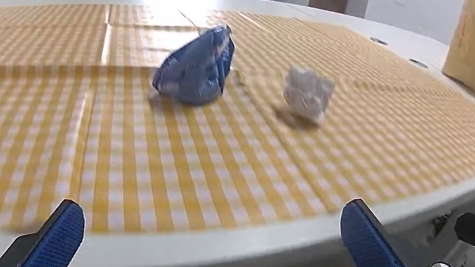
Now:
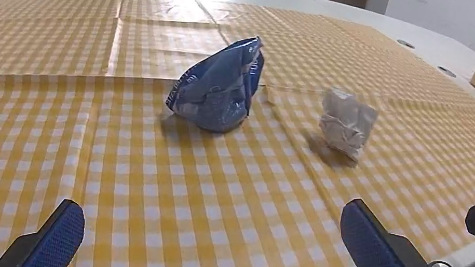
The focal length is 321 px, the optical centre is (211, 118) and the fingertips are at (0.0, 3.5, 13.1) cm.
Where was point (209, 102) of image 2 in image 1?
[187, 77]
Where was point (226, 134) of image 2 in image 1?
[204, 106]
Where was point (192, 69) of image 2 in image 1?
[172, 54]
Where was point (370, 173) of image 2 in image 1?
[332, 136]
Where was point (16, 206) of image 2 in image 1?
[23, 175]
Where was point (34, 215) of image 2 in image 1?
[39, 180]
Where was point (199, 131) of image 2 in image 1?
[181, 106]
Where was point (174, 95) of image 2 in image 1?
[158, 76]
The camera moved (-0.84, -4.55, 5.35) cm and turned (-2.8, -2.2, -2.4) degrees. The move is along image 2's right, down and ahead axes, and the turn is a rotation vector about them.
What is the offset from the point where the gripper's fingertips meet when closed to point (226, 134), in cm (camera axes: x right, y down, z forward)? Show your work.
In image 1: (204, 106)
Lens distortion: small
Corrected for the turn = (204, 106) rotated by (2.8, 2.2, 2.4) degrees = (217, 90)
Disparity in y = 90 - 134 = -44 px
Pixels from centre = 90 - 118 = -28 px
Depth = (focal length × move down - pixels from centre × move ahead) / disparity = (321 × (-4.55) - (-28) × 5.35) / (-44) = (-1460.55 - (-149.8)) / (-44) = -1310.75 / (-44) = 29.8 cm
Right of the camera = (x - centre x) × depth / focal length = (226 - 211) × 29.8 / 321 = 1.4 cm
Down from the camera = (y - centre y) × depth / focal length = (134 - 118) × 29.8 / 321 = 1.5 cm
From the fingertips = (right, down, depth) - fingertips = (1.4, 1.5, 29.8) - (0.0, 3.5, 13.1) = (1.4, -2.0, 16.7) cm
Between the fingers? no
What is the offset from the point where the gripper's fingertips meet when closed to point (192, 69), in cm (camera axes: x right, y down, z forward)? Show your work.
In image 1: (172, 54)
Lens distortion: small
Corrected for the turn = (172, 54) rotated by (2.8, 2.2, 2.4) degrees = (187, 36)
Disparity in y = 36 - 69 = -33 px
Pixels from centre = 36 - 118 = -82 px
Depth = (focal length × move down - pixels from centre × move ahead) / disparity = (321 × (-4.55) - (-82) × 5.35) / (-33) = (-1460.55 - (-438.7)) / (-33) = -1021.85 / (-33) = 31.0 cm
Right of the camera = (x - centre x) × depth / focal length = (192 - 211) × 31.0 / 321 = -1.8 cm
Down from the camera = (y - centre y) × depth / focal length = (69 - 118) × 31.0 / 321 = -4.7 cm
From the fingertips = (right, down, depth) - fingertips = (-1.8, -4.7, 31.0) - (0.0, 3.5, 13.1) = (-1.8, -8.2, 17.9) cm
Between the fingers? no
